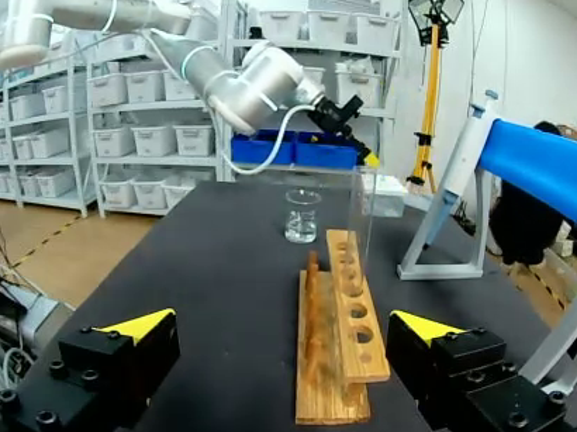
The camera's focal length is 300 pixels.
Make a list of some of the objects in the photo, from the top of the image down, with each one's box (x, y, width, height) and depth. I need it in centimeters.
- white storage bin: [308, 11, 42, 35]; 167.0 cm
- white storage bin: [259, 11, 45, 33]; 172.0 cm
- white storage bin: [353, 14, 45, 39]; 163.3 cm
- white storage bin: [336, 69, 45, 39]; 174.5 cm
- white storage bin: [127, 70, 36, 34]; 187.4 cm
- white storage bin: [163, 70, 34, 31]; 190.7 cm
- white storage bin: [87, 73, 41, 35]; 179.4 cm
- white storage bin: [132, 125, 44, 31]; 200.2 cm
- white storage bin: [175, 125, 39, 31]; 204.1 cm
- white storage bin: [93, 125, 42, 33]; 201.5 cm
- white storage bin: [31, 128, 38, 31]; 225.2 cm
- blue plastic bin: [231, 129, 63, 36]; 193.3 cm
- blue plastic bin: [296, 132, 61, 37]; 187.5 cm
- white storage bin: [35, 167, 40, 31]; 226.2 cm
- white storage bin: [131, 172, 36, 38]; 211.7 cm
- white storage bin: [101, 174, 36, 34]; 215.5 cm
- white storage bin: [163, 176, 33, 34]; 210.3 cm
- glass beaker: [284, 189, 37, 54]; 52.9 cm

